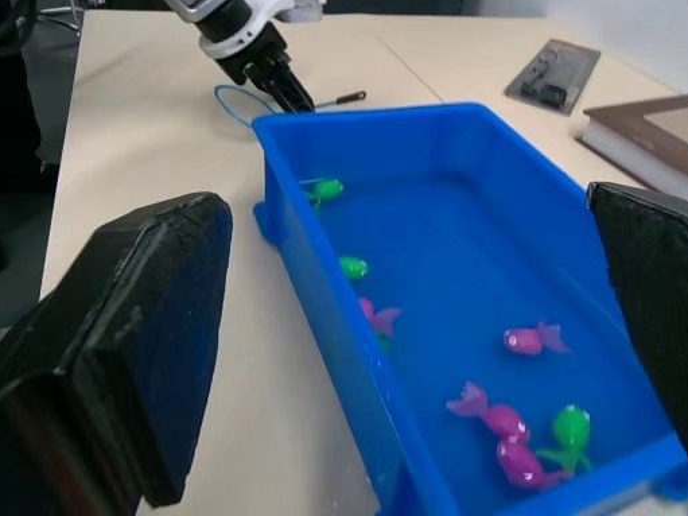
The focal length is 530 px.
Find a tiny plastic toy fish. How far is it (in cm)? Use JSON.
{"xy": [387, 328], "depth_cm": 30.6}
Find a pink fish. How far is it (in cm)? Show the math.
Location: (500, 418)
Opposite edges: (461, 397), (528, 438)
Span in pixels = sqrt((528 - 461)^2 + (438 - 397)^2) = 79 px
Actual span ≈ 3.7 cm
Distance from the camera = focal length * actual span / span in pixels = 530 * 3.7 / 79 = 24.8 cm
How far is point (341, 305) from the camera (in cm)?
23.6
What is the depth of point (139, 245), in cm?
6.9
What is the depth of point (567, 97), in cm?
68.8
